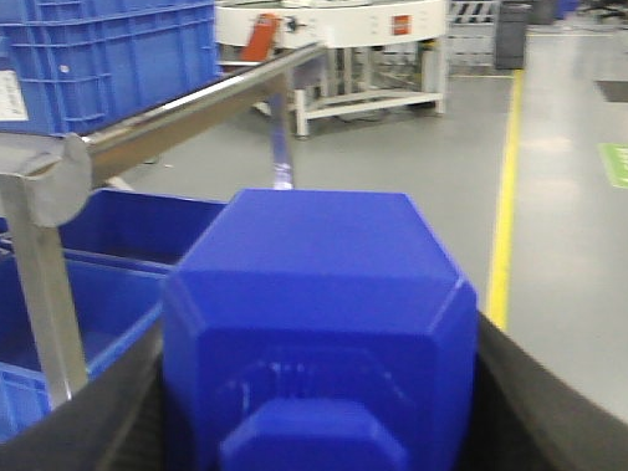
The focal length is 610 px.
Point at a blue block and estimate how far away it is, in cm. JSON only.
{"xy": [310, 293], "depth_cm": 8.6}
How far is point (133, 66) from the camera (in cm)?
96.1
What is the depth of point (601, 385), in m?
1.68
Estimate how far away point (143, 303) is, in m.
1.21
